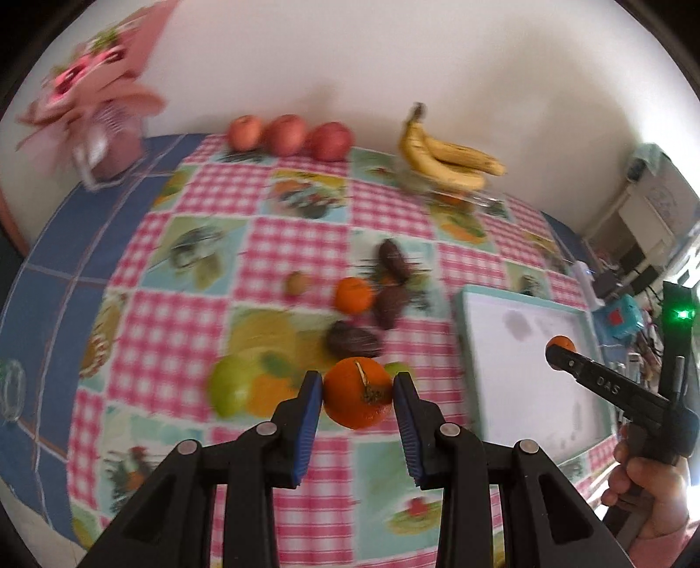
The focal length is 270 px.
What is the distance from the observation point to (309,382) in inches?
4.17

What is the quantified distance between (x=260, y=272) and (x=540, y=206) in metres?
0.704

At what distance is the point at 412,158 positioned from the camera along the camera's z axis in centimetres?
35.2

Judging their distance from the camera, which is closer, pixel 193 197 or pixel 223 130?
pixel 193 197

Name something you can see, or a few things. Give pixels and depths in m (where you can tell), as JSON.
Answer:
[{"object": "pink flower box", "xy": [104, 130]}, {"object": "glass", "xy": [8, 388]}, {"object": "tray", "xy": [525, 331], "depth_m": 0.325}, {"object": "orange", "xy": [358, 392], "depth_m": 0.110}, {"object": "green fruit", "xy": [230, 386], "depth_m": 0.183}, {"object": "small brown fruit", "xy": [297, 283], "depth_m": 0.258}]

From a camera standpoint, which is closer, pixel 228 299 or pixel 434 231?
pixel 228 299

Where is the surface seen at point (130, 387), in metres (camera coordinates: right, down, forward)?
(-0.211, 0.076, 0.180)

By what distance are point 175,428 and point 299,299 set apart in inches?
7.00

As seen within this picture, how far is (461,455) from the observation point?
2.39 inches

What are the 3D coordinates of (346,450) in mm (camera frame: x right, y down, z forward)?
(-7, 123, 208)

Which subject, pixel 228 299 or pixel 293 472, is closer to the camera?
pixel 293 472

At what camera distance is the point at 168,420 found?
17.9 cm

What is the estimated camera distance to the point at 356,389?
0.362 feet

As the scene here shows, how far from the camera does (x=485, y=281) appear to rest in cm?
35.4

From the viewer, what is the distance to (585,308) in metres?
0.398

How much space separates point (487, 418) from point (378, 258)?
0.723 feet

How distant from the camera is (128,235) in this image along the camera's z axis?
0.256 meters

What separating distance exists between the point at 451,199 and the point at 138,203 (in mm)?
511
